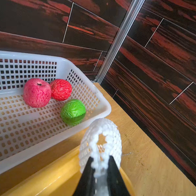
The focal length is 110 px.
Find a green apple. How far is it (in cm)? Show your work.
Location: (73, 111)
Edges: (65, 122), (81, 101)
Size in the image = sqrt((81 - 65)^2 + (122 - 101)^2) = 26 px
Actual size ≈ 7.1 cm
Depth = focal length * actual size / size in the image = 110 * 7.1 / 26 = 30.0 cm
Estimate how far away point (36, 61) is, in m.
0.329
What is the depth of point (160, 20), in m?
0.430
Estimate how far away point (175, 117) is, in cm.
44.9
